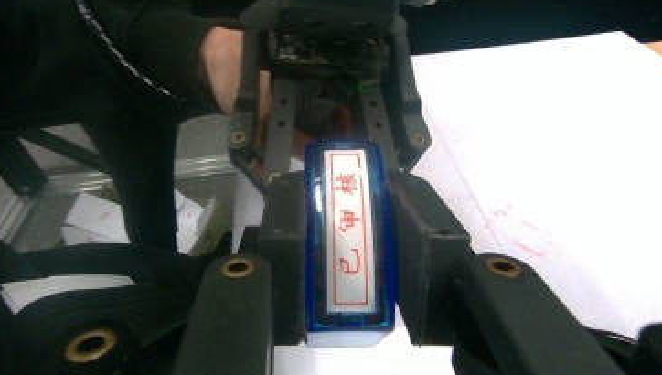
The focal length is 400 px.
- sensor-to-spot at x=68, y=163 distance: 1573 millimetres
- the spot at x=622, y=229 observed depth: 308 millimetres
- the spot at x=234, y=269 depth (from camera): 71 millimetres
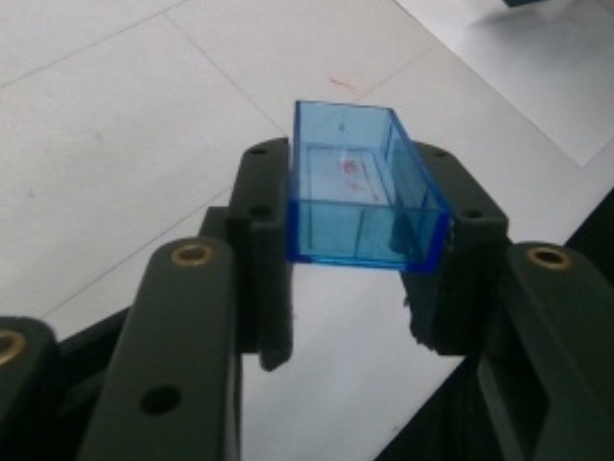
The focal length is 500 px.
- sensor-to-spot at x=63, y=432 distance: 64 millimetres
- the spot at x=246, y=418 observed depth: 163 millimetres
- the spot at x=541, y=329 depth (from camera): 66 millimetres
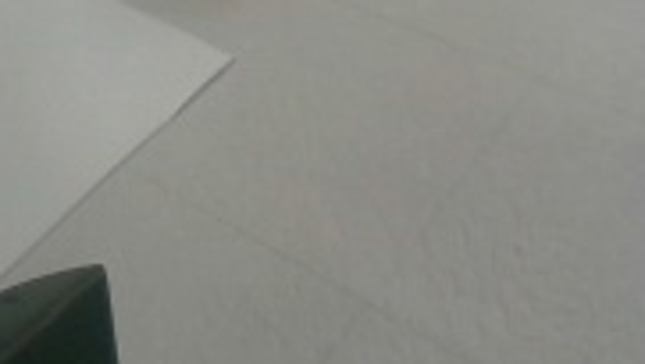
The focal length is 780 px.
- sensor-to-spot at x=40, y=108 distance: 277 millimetres
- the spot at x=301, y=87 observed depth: 257 millimetres
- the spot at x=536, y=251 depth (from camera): 203 millimetres
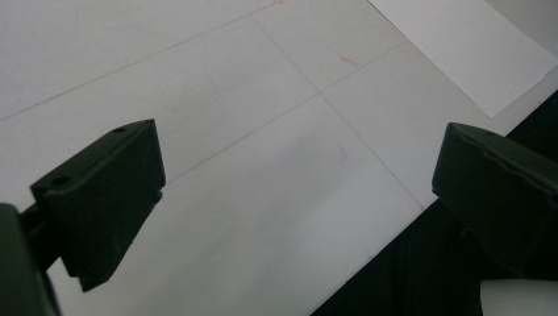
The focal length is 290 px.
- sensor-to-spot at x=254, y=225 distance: 169 millimetres
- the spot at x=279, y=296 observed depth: 156 millimetres
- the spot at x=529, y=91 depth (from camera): 237 millimetres
